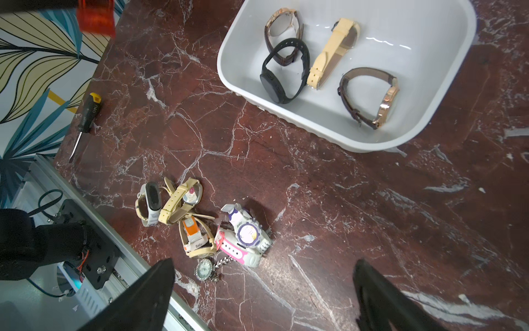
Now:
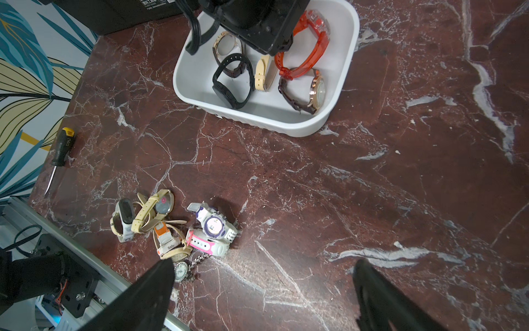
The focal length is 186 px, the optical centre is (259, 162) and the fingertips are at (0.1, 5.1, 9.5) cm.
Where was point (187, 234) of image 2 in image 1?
[217, 235]
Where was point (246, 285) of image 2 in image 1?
[273, 299]
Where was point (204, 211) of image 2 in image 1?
[239, 215]
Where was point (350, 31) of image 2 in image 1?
[458, 35]
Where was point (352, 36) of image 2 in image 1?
[462, 43]
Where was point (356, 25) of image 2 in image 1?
[471, 29]
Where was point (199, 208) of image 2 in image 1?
[232, 211]
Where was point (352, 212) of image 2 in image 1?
[411, 248]
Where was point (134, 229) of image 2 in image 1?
[162, 219]
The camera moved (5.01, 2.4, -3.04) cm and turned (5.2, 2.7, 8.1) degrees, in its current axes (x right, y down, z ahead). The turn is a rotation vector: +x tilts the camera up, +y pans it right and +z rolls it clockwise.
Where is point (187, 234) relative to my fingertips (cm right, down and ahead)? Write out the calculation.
Match in image 1: (217, 235)
Lens distortion: small
Without the rotation = (217, 235) rotated by (-5.2, -2.7, -8.1) degrees = (218, 262)
Shift in x = 218 - 187 = 31 px
Pixels from centre = 218 - 259 = -41 px
Depth = (focal length * move right - pixels from centre * move ahead) / shift = (186 * 5.01 - (-41) * (-3.04)) / 31 = (931.86 - 124.64) / 31 = 807.22 / 31 = 26.0 cm
Right of the camera ≈ -10.0 cm
Down from the camera ≈ 9.3 cm
Offset = (right, down, depth) - fingertips = (-10.0, 9.3, 26.0) - (0.1, 5.1, 9.5) = (-10.1, 4.2, 16.5) cm
Would closing now pinch that exact spot? no
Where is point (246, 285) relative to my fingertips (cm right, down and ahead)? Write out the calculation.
Match in image 1: (273, 299)
Lens distortion: small
Without the rotation = (273, 299) rotated by (-5.2, -2.7, -8.1) degrees = (287, 323)
Shift in x = 287 - 246 = 41 px
Pixels from centre = 287 - 259 = 28 px
Depth = (focal length * move right - pixels from centre * move ahead) / shift = (186 * 5.01 - 28 * (-3.04)) / 41 = (931.86 - (-85.12)) / 41 = 1016.98 / 41 = 24.8 cm
Right of the camera ≈ -1.8 cm
Down from the camera ≈ 15.2 cm
Offset = (right, down, depth) - fingertips = (-1.8, 15.2, 24.8) - (0.1, 5.1, 9.5) = (-1.9, 10.1, 15.3) cm
Would closing now pinch that exact spot? no
